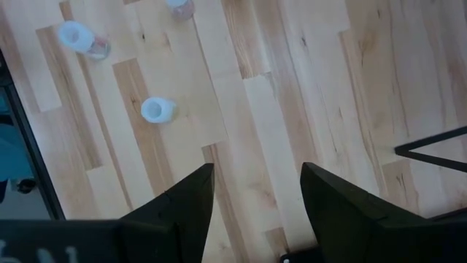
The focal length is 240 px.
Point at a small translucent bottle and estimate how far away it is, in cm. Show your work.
Position in the image: (76, 36)
Edges: (77, 52), (90, 29)
Size in pixels = sqrt((90 - 77)**2 + (52 - 29)**2) = 26 px
Real size ~ 3.2 cm
Distance from the camera = focal length * real size / size in pixels = 240 * 3.2 / 26 = 29.5 cm
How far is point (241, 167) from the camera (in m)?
0.36
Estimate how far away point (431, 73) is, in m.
0.36
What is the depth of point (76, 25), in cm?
28.0
